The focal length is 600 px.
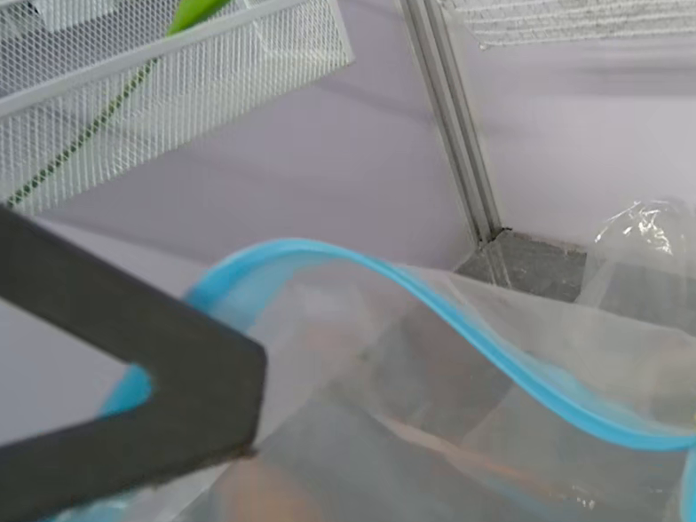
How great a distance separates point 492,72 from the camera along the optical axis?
66.3 centimetres

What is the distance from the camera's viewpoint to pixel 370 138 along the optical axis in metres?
0.677

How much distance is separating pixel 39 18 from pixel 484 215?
0.487 meters

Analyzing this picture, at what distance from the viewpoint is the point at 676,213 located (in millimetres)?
540

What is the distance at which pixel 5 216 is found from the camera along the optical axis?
91mm

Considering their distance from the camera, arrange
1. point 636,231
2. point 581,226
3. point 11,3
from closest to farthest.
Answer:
point 11,3 → point 636,231 → point 581,226

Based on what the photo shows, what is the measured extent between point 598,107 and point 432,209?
0.239 metres

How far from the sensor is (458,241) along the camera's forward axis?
0.761 m

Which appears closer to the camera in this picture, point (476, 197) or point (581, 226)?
point (581, 226)

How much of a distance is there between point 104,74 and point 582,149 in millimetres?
440

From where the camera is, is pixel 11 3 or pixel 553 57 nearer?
pixel 11 3

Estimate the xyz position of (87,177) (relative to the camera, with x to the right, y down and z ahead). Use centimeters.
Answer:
(-15.0, -4.7, 41.4)

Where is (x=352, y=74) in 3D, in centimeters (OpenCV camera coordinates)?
(1.3, -18.6, 65.7)

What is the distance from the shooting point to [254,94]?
45.0cm

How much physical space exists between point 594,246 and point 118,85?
0.483 metres

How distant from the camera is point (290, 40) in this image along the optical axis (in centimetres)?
45.5

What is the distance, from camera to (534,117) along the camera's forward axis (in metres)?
0.640
